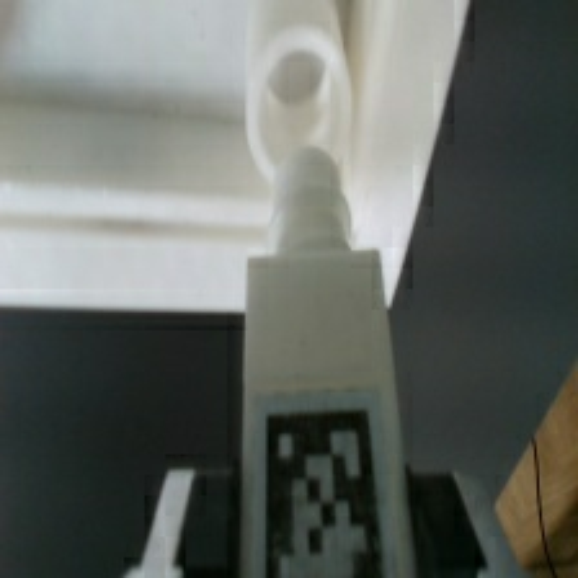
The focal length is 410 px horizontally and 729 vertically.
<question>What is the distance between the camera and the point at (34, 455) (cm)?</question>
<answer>Roughly 22.8 cm from the viewpoint.</answer>
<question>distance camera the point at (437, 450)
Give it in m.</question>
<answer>The point at (437, 450) sits about 0.268 m away.</answer>
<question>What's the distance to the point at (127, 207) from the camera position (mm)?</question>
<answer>Approximately 133 mm.</answer>
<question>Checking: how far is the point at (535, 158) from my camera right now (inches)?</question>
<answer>That's 6.9 in.</answer>
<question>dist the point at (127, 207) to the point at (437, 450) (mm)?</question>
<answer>About 215 mm apart.</answer>
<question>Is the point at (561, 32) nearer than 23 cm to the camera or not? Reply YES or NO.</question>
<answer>YES</answer>
